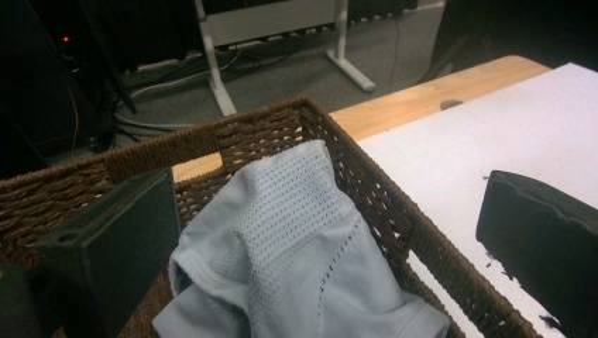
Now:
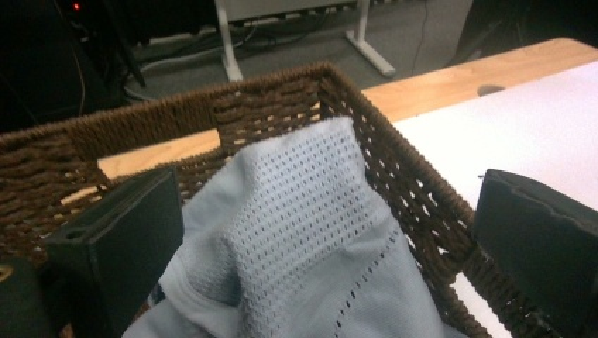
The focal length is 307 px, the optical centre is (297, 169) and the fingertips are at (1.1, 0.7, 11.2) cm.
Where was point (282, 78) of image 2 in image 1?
[270, 109]
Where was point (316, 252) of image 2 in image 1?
[302, 237]
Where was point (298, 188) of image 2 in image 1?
[287, 192]
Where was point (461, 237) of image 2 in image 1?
[406, 221]
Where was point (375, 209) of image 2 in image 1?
[343, 204]
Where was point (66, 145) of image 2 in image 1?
[103, 172]
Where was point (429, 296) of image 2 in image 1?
[387, 266]
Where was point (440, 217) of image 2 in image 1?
[393, 209]
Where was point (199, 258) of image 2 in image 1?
[216, 250]
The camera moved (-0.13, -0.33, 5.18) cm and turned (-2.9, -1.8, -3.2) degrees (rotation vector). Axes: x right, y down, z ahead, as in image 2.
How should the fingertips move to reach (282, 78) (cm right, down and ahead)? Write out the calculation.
Match in image 1: (270, 109)
Lens distortion: small
Corrected for the turn = (270, 109) rotated by (2.9, 1.8, 3.2) degrees = (283, 92)
Parallax in y = 92 - 78 = 14 px
Pixels from centre = 92 - 169 = -77 px
Depth = (focal length · move down - pixels from centre · move ahead) / parallax = (307 · (-0.33) - (-77) · 5.18) / 14 = (-101.31 - (-398.86)) / 14 = 297.55 / 14 = 21.3 cm
Right of the camera = (x - centre x) · depth / focal length = (282 - 297) · 21.3 / 307 = -1.0 cm
Down from the camera = (y - centre y) · depth / focal length = (78 - 169) · 21.3 / 307 = -6.3 cm
From the fingertips = (right, down, depth) - fingertips = (-1.0, -6.3, 21.3) - (1.1, 0.7, 11.2) = (-2.1, -7.0, 10.1) cm
Between the fingers? no
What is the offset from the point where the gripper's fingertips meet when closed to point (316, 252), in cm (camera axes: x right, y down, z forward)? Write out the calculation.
Match in image 1: (302, 237)
Lens distortion: small
Corrected for the turn = (302, 237) rotated by (2.9, 1.8, 3.2) degrees = (308, 221)
Parallax in y = 221 - 252 = -31 px
Pixels from centre = 221 - 169 = 52 px
Depth = (focal length · move down - pixels from centre · move ahead) / parallax = (307 · (-0.33) - 52 · 5.18) / (-31) = (-101.31 - 269.36) / (-31) = -370.67 / (-31) = 12.0 cm
Right of the camera = (x - centre x) · depth / focal length = (316 - 297) · 12.0 / 307 = 0.7 cm
Down from the camera = (y - centre y) · depth / focal length = (252 - 169) · 12.0 / 307 = 3.2 cm
From the fingertips = (right, down, depth) - fingertips = (0.7, 3.2, 12.0) - (1.1, 0.7, 11.2) = (-0.4, 2.5, 0.8) cm
Between the fingers? no
